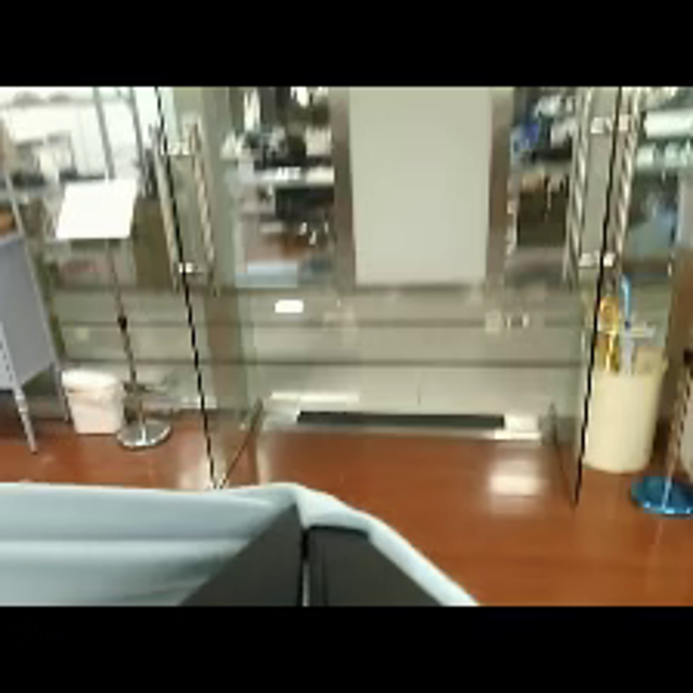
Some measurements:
> Distance between the surface at 629,459 and the surface at 323,382 please
0.88 m.
> So how far away from us is the surface at 632,453 in this picture?
1.76 m.
> Depth estimate for the surface at 629,459, please.
1.77 m.
